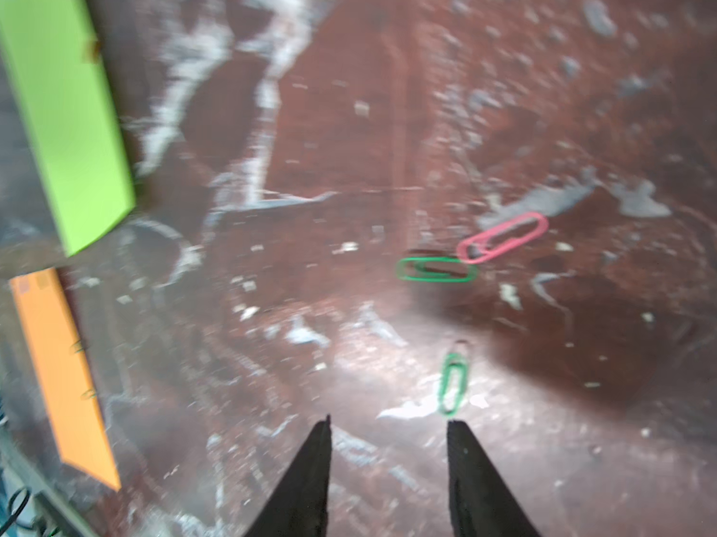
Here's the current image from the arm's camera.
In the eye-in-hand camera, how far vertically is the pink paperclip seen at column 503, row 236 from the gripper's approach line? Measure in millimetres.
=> up: 45 mm
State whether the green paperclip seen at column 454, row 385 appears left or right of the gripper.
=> right
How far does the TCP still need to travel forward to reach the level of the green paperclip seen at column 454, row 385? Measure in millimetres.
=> about 27 mm
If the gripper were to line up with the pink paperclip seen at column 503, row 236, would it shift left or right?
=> right
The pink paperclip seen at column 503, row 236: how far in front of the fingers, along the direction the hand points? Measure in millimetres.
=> about 35 mm
